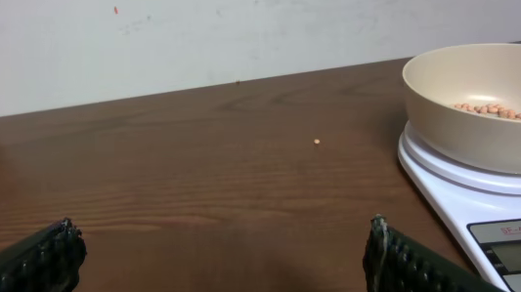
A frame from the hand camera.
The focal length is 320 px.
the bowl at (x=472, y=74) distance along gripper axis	27 cm.
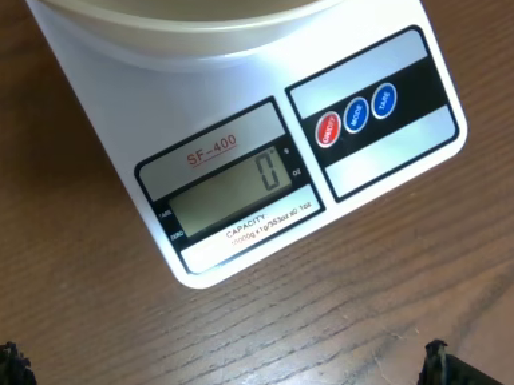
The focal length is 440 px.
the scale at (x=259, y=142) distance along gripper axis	11 cm.
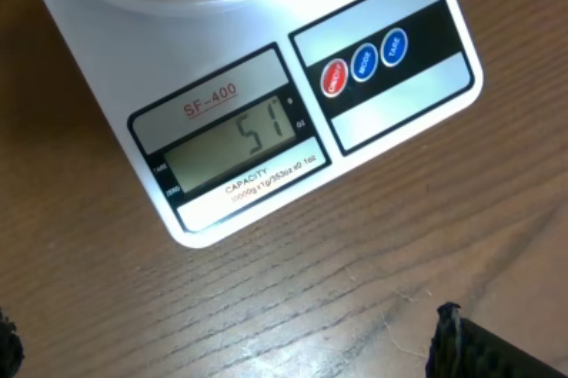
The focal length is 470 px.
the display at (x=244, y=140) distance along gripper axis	11 cm.
